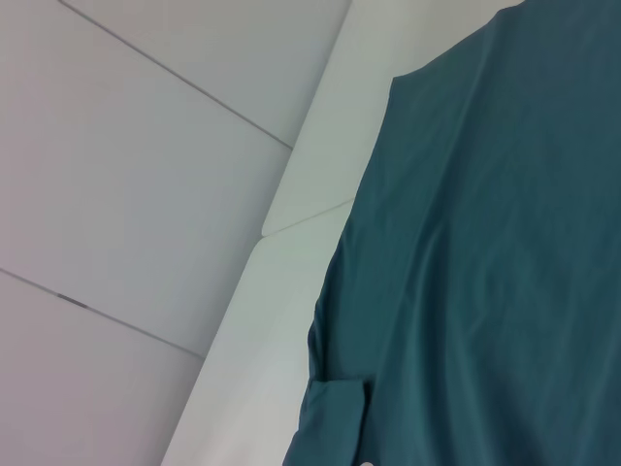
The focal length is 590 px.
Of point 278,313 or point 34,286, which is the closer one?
point 278,313

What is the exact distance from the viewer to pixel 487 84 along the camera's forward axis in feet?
1.818

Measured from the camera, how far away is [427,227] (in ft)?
1.688

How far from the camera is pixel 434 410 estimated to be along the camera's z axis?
0.409 m

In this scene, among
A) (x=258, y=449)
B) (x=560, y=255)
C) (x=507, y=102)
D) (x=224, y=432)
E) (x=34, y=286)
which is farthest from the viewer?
(x=34, y=286)

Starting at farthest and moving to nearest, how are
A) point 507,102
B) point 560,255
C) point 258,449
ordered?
point 258,449, point 507,102, point 560,255

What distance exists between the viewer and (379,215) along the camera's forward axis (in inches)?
24.33

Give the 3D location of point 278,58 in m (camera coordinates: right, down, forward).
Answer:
(-0.067, -0.317, 1.057)

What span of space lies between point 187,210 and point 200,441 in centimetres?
37.2

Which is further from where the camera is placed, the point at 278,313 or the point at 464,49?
the point at 278,313

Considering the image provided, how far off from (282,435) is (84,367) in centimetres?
42.9

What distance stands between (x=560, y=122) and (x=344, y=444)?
0.298m

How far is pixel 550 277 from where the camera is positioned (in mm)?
381

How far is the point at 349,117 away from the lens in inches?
33.66

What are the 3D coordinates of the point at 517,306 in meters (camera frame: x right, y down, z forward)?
(0.134, 0.047, 0.392)

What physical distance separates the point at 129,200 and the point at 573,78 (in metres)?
0.682

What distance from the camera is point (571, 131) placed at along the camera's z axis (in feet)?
1.412

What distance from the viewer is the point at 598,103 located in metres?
0.420

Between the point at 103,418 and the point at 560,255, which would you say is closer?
the point at 560,255

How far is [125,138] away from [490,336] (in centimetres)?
70.9

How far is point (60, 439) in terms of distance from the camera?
0.858 m

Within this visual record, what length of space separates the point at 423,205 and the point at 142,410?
596 mm

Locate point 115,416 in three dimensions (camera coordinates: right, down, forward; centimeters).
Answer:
(-30.2, 27.4, 89.5)
